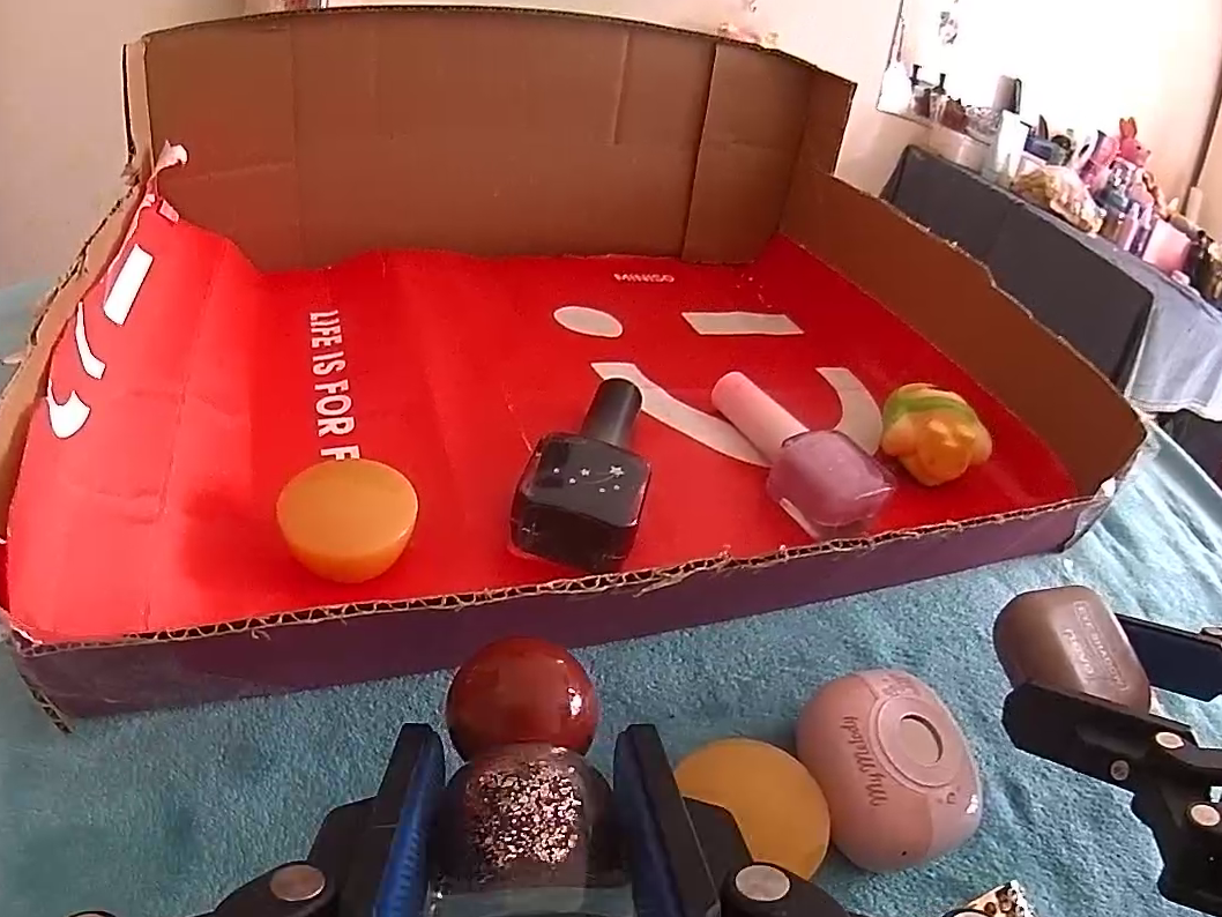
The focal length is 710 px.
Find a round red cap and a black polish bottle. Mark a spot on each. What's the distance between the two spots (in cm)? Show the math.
Round red cap: pixel (522, 709), depth ≈ 11.1 cm
Black polish bottle: pixel (583, 499), depth ≈ 18.8 cm
Difference across the image ≈ 4.3 cm
Depth difference = 18.8 − 11.1 = 7.7 cm
Total distance = √(difference across the image² + depth difference²) = √(4.3² + 7.7²) = 8.8 cm
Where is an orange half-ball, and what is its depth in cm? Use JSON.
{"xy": [757, 805], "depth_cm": 13.6}
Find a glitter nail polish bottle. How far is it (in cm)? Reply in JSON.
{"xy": [531, 834], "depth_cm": 9.4}
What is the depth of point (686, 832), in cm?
8.6
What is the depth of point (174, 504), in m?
0.182
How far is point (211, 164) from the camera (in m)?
0.274
